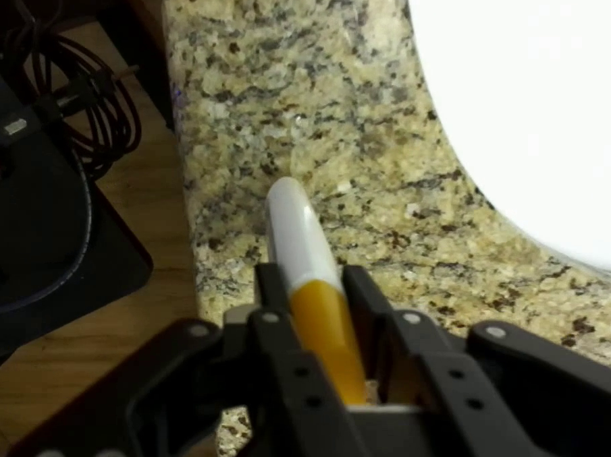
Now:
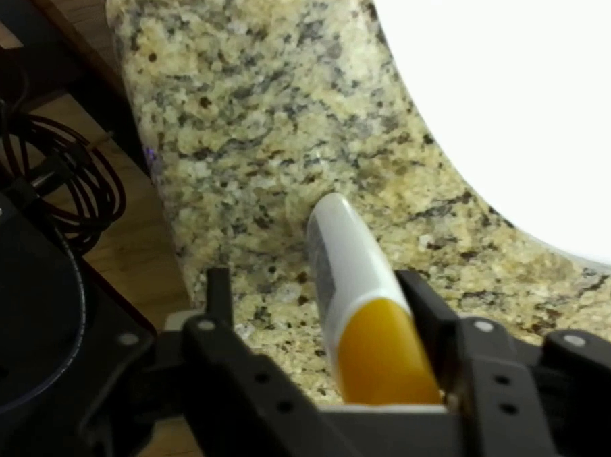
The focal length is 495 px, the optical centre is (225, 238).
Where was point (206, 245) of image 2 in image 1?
[214, 181]
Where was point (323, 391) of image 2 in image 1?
hidden
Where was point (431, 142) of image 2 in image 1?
[433, 118]
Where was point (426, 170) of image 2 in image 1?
[424, 144]
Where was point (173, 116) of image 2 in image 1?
[203, 56]
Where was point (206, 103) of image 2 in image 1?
[235, 49]
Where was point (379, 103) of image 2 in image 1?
[393, 74]
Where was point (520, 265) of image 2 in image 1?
[492, 245]
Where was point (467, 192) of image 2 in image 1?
[458, 170]
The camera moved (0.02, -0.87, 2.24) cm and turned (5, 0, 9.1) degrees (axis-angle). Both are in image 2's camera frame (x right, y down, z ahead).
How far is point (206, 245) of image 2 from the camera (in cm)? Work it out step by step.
Match in image 1: (214, 181)
Lens distortion: small
With the camera's turn undone = (214, 181) rotated by (-5, 0, -9.1) degrees = (209, 227)
Shift in y = 227 − 245 = -18 px
Pixels from centre = 227 − 238 = -11 px
Depth = (focal length × move down − pixels from centre × move ahead) / shift = (495 × (-0.87) − (-11) × 2.24) / (-18) = (-430.65 − (-24.64)) / (-18) = -406.01 / (-18) = 22.6 cm
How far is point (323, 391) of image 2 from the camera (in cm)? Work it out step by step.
Match in image 1: hidden, so can't triangulate
Depth by eye ≈ 26.6 cm
